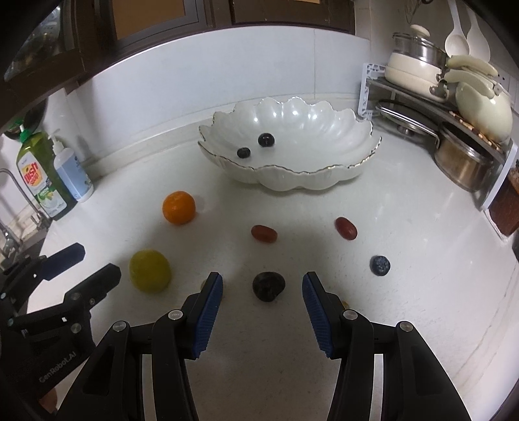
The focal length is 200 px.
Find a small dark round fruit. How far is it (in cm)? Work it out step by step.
Pixel: (267, 284)
Opposite edges: (256, 296), (278, 273)
Size in the image = sqrt((278 - 256)^2 + (296 - 273)^2) = 32 px
Real size: about 2.9 cm
Depth = focal length * real size / size in the image = 200 * 2.9 / 32 = 18.1 cm
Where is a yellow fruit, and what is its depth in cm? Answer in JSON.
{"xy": [150, 271], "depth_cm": 17.0}
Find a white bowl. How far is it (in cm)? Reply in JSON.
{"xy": [321, 146], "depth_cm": 33.4}
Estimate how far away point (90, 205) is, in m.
0.313
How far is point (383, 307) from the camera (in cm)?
16.0
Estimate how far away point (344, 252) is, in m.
0.206
